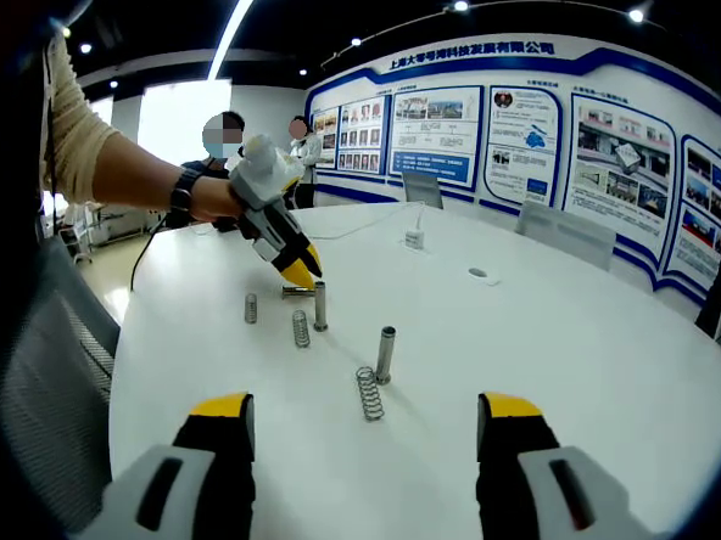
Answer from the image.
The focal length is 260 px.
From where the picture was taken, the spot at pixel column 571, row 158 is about 1.29 m away.
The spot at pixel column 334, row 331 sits 0.28 m from the camera.
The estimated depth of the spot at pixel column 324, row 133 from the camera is 3.86 m.
